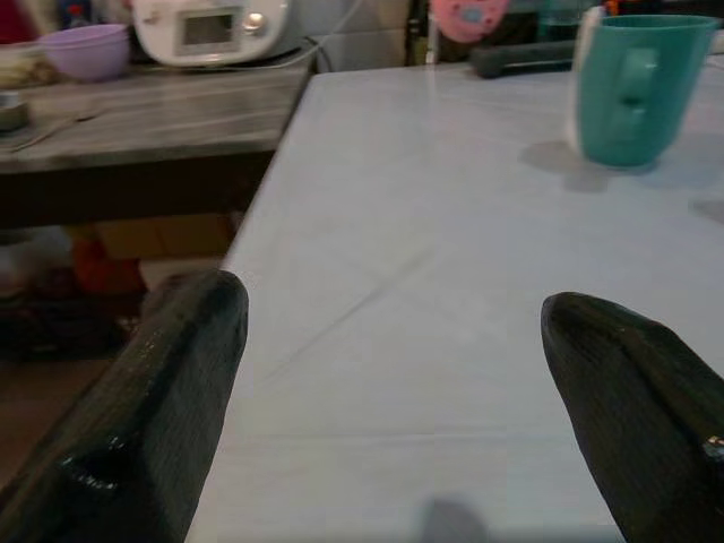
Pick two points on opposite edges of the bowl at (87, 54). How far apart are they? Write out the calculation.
Physical size ≈ 13.3 cm
Edge pixels: (50, 61), (129, 47)
Size in the image = √((129 - 50)² + (61 - 47)²) = 80 px
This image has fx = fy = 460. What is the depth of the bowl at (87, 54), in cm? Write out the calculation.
Depth = focal length · physical size / size in the image = 460 · 13.3 / 80 = 76.5 cm
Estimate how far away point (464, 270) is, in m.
0.24
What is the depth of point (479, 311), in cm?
21.6
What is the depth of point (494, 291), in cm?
22.8
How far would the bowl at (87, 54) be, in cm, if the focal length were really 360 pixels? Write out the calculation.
Depth = focal length · physical size / size in the image = 360 · 13.3 / 80 = 59.9 cm
